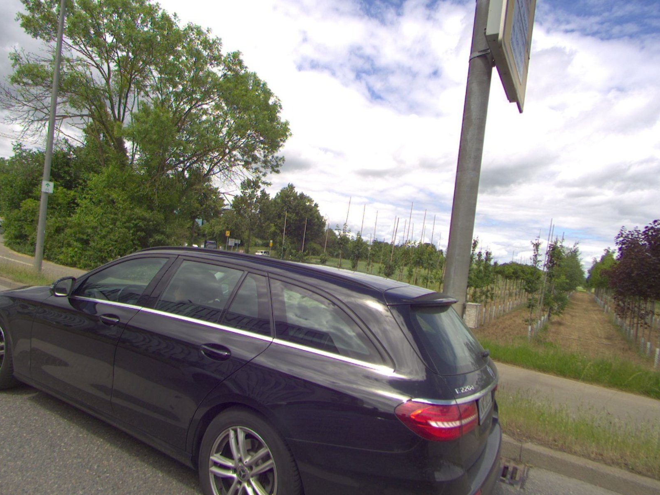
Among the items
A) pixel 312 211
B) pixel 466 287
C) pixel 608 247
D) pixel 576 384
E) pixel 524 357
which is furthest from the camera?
pixel 312 211

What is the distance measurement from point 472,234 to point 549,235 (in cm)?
1258

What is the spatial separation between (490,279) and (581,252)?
848 inches

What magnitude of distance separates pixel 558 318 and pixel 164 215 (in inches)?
1013

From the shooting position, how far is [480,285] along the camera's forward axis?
17.2 m

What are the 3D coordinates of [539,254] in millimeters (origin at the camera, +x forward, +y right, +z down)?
(14582, 7347, 244)

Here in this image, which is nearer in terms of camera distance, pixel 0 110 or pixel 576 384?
pixel 576 384

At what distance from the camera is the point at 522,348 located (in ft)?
36.0

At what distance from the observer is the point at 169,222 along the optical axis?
72.9 ft

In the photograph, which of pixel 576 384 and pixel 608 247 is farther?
pixel 608 247

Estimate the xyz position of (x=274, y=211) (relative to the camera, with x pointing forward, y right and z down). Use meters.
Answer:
(54.58, -7.50, -4.65)

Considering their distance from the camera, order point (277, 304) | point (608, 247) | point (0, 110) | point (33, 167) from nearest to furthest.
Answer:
1. point (277, 304)
2. point (0, 110)
3. point (33, 167)
4. point (608, 247)

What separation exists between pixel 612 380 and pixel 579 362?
89cm

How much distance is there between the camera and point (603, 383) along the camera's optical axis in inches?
380

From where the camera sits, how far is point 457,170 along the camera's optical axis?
5442 millimetres

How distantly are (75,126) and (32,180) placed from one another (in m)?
3.91

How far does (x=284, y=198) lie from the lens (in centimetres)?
5946

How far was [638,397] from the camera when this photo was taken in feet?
29.8

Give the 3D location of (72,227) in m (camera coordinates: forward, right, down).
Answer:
(18.73, -12.13, -0.90)

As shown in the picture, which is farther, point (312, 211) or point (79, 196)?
point (312, 211)

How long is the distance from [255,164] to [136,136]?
46.3 feet

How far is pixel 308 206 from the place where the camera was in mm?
74939

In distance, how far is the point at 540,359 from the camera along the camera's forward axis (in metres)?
10.6
